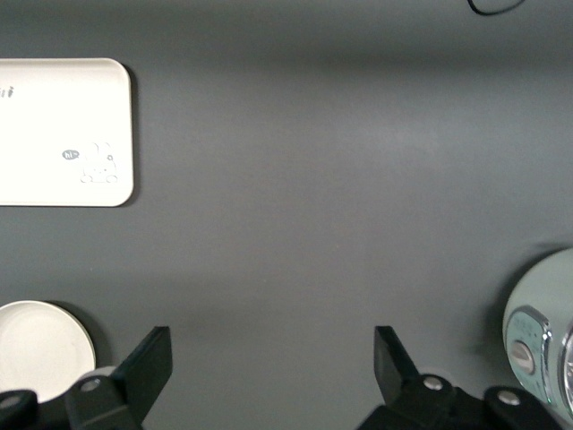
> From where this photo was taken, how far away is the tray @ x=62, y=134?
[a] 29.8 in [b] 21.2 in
[b] 21.2 in
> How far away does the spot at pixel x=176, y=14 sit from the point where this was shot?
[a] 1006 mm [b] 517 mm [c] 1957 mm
[b] 517 mm
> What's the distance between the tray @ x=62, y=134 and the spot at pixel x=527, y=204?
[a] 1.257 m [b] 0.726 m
[b] 0.726 m
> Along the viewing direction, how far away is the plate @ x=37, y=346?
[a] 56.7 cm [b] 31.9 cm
[a] 56.7 cm
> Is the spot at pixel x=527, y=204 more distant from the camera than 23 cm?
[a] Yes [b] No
[a] Yes
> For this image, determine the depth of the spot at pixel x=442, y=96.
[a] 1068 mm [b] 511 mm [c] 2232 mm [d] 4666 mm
[b] 511 mm
